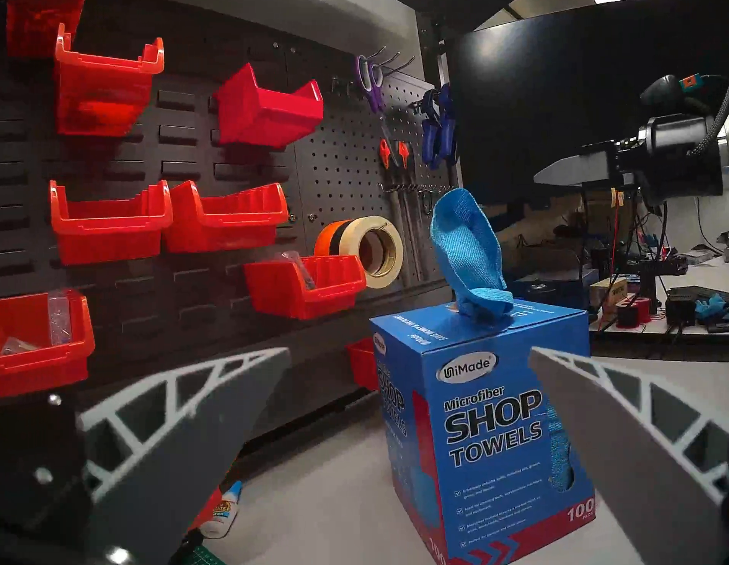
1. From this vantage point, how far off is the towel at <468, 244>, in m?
0.344
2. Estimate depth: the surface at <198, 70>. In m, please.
0.515
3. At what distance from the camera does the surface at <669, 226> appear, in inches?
73.0
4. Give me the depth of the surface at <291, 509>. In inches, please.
19.2
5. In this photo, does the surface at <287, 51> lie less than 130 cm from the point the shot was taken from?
Yes.
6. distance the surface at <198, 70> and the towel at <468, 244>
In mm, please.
476
